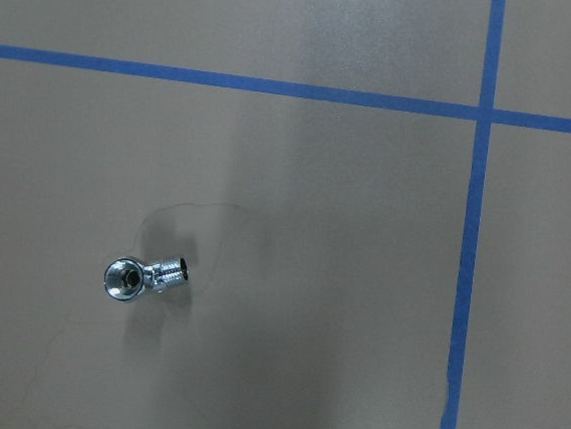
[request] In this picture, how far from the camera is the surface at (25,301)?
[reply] 0.334 meters
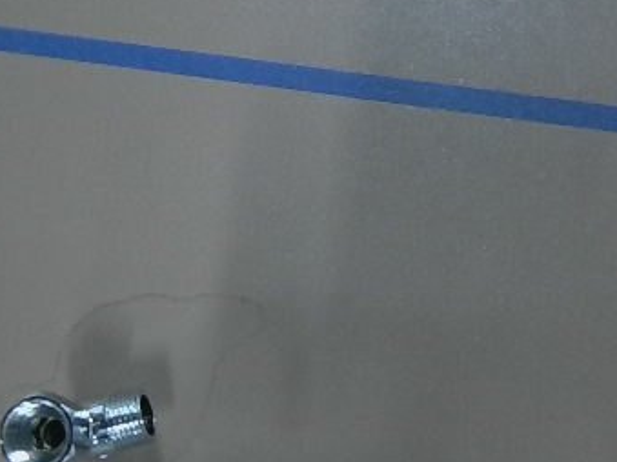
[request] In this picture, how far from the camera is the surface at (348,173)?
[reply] 0.328 meters
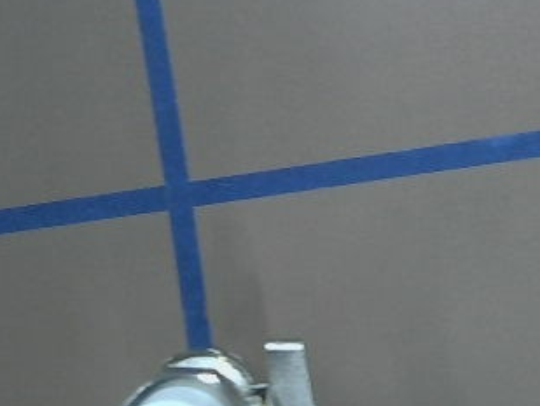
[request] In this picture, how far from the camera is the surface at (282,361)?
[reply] 0.263 meters
